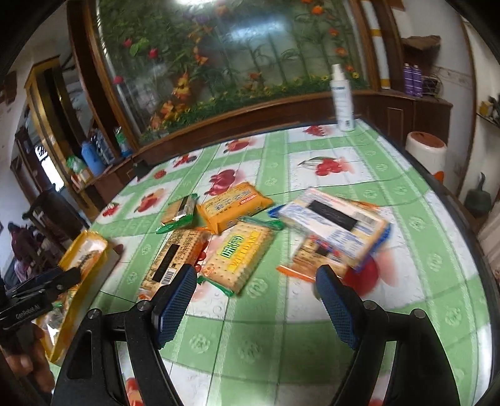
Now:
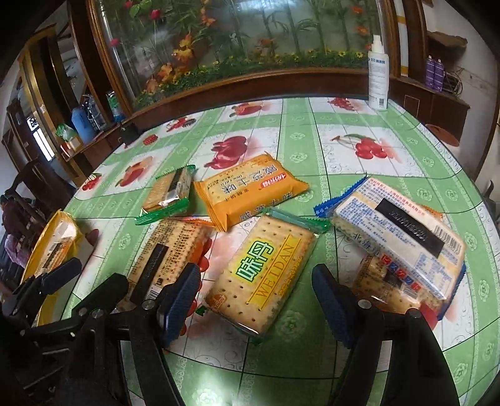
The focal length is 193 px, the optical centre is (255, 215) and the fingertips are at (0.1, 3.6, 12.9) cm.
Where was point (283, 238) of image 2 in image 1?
[250, 233]
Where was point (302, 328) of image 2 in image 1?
[263, 289]
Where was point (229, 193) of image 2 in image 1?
[219, 210]
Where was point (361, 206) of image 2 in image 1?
[295, 206]
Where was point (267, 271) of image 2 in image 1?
[239, 251]
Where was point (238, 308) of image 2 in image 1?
[220, 273]
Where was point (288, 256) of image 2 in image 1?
[252, 242]
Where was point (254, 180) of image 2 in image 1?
[236, 200]
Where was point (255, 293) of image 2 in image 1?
[231, 264]
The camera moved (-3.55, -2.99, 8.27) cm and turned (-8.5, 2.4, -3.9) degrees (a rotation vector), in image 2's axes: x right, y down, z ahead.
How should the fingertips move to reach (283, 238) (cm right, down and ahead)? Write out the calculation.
Same point in image 1: (250, 233)
Lens distortion: small
Corrected for the turn = (250, 233) rotated by (8.5, -2.4, 3.9) degrees = (242, 204)
Parallax in x = 242 - 283 = -41 px
Pixels from centre = 242 - 255 = -13 px
Depth = (focal length * move right - pixels from centre * move ahead) / parallax = (193 * (-3.55) - (-13) * 8.27) / (-41) = (-685.15 - (-107.51)) / (-41) = -577.64 / (-41) = 14.1 cm
Right of the camera = (x - centre x) * depth / focal length = (283 - 255) * 14.1 / 193 = 2.0 cm
Down from the camera = (y - centre y) * depth / focal length = (238 - 215) * 14.1 / 193 = 1.7 cm
Offset = (right, down, depth) - fingertips = (2.0, 1.7, 14.1) - (0.1, 3.6, 12.9) = (1.9, -1.9, 1.2) cm
Would closing now pinch that exact spot? no
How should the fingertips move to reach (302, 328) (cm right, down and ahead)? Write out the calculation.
Same point in image 1: (263, 289)
Lens distortion: too large to triangulate
Depth by eye: about 11.1 cm
Right of the camera: about 3.2 cm
Down from the camera: about 7.6 cm
Offset = (right, down, depth) - fingertips = (3.2, 7.6, 11.1) - (0.1, 3.6, 12.9) = (3.1, 4.0, -1.8) cm
Would closing now pinch that exact spot? no
